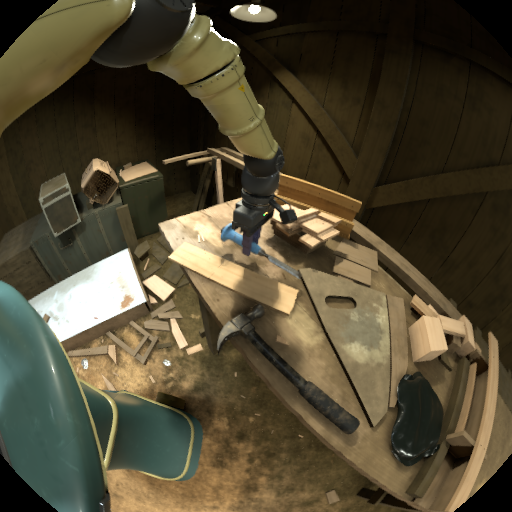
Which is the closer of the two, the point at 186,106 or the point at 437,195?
the point at 437,195

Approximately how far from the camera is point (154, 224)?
1.660 m

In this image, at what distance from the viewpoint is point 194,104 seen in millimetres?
1647

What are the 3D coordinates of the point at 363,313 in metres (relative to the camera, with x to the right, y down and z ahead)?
(0.264, 0.141, 0.414)

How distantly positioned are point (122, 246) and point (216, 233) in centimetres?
132.3

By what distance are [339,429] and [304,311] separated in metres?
0.270

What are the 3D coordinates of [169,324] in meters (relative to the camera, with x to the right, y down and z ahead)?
(-0.553, 0.438, 1.110)

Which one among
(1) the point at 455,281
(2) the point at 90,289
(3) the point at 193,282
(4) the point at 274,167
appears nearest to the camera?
(4) the point at 274,167

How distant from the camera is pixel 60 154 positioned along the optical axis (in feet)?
3.429

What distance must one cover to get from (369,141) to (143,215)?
1751 mm

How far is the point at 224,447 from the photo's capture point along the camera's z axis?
62.8cm

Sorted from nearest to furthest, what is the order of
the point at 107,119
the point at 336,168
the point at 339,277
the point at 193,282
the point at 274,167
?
1. the point at 274,167
2. the point at 193,282
3. the point at 339,277
4. the point at 336,168
5. the point at 107,119

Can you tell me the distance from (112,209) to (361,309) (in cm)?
161.7

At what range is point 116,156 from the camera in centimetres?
153.6

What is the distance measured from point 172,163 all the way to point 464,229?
2.675 meters

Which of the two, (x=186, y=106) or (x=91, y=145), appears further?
(x=186, y=106)

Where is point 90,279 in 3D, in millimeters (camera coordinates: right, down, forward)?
(-1222, 173, 1066)

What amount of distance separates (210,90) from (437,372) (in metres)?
0.741

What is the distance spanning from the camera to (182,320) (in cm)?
114.9

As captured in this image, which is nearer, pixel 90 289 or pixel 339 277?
pixel 339 277

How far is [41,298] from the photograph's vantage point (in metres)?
0.814

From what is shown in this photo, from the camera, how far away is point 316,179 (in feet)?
3.281

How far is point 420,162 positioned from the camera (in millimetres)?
534
